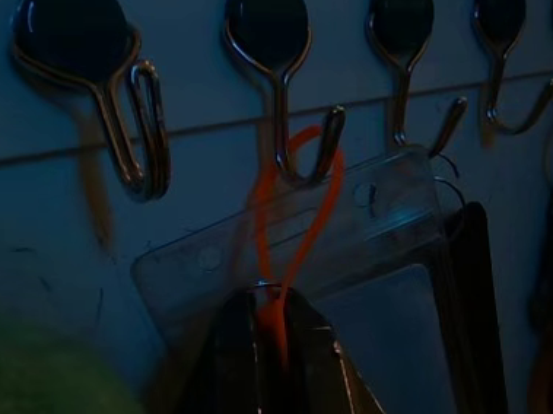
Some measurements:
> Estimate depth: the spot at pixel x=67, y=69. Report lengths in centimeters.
9.4 centimeters
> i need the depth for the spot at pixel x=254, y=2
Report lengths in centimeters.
11.7 centimeters
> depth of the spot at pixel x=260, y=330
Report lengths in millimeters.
94 millimeters
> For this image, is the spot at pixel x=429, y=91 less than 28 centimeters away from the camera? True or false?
True
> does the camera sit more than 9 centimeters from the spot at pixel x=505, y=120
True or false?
True
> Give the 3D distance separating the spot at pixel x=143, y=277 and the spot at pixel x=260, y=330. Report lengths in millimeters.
31 millimeters
